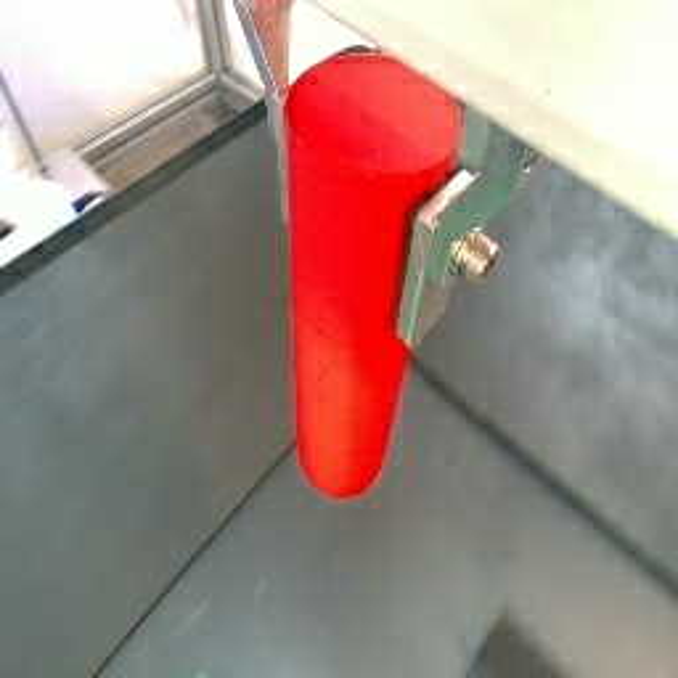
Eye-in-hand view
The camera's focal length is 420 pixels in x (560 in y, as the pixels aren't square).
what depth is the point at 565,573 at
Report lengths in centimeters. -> About 34.5 cm.
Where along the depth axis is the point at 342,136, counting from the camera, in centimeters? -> About 11.8 cm.
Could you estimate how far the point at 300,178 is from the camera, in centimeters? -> About 12.7 cm.
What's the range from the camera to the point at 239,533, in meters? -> About 0.366 m.
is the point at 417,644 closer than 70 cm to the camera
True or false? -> True.
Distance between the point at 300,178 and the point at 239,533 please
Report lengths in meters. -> About 0.299 m.
